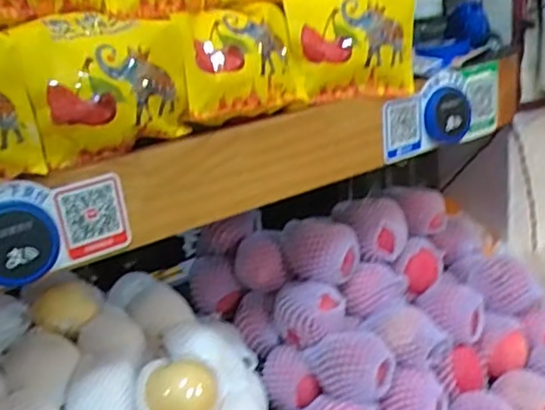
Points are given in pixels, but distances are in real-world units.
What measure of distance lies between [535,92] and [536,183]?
16.9 centimetres

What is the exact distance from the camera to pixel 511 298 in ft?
2.95

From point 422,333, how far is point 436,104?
305 millimetres

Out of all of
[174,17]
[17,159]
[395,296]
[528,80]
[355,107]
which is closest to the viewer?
[17,159]

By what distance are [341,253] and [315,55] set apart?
280 millimetres

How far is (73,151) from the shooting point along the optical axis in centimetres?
59.3

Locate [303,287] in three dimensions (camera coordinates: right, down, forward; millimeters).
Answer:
(43, 113, 832)

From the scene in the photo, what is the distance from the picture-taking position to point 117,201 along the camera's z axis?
614mm

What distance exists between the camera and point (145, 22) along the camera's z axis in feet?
2.02

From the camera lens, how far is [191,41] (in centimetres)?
64.4

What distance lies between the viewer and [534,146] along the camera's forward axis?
42.24 inches

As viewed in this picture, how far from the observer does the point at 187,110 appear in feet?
2.15

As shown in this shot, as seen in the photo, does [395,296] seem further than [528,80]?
No

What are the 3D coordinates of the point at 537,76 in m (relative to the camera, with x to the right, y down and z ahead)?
(0.449, -0.217, 1.027)

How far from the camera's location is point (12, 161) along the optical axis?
1.830 feet

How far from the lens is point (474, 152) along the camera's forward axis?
113.8cm

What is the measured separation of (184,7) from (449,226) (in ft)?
2.08

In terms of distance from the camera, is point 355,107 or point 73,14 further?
point 355,107

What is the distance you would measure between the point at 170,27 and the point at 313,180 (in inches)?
10.33

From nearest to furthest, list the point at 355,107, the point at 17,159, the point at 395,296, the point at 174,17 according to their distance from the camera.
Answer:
the point at 17,159
the point at 174,17
the point at 355,107
the point at 395,296

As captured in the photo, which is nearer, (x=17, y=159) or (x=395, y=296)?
(x=17, y=159)

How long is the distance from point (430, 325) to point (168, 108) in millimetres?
458

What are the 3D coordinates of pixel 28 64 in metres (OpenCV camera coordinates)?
(-0.226, -0.130, 0.562)
